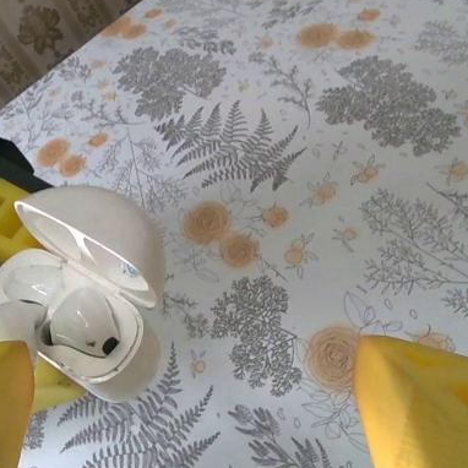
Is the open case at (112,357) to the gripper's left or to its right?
Left, as far as I can tell.

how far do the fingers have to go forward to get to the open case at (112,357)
The open case at (112,357): 13 millimeters.

